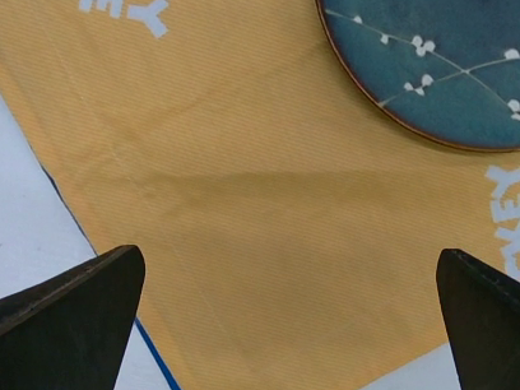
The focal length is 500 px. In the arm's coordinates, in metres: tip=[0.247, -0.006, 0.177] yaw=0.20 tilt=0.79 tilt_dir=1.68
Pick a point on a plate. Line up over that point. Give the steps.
Plate: at (500, 1)
Spot straight below the gripper: (274, 203)
Error right in the image ≈ 0.135 m
Error up in the image ≈ 0.123 m
Image right, in the arm's axes = (cos(yaw), sin(yaw)) = (cos(0.20), sin(0.20)) = (0.980, 0.199)
Image up, in the arm's axes = (-sin(yaw), cos(yaw)) = (-0.199, 0.980)
Move = error right · image right + error up · image up = 0.135 · (0.980, 0.199) + 0.123 · (-0.199, 0.980) = (0.108, 0.147) m
New position = tip + move = (0.247, -0.006) + (0.108, 0.147) = (0.355, 0.141) m
Length of the move = √(0.108² + 0.147²) = 0.182 m
Lined up before the move (within 0.02 m)? 0.182 ≥ 0.02, so no
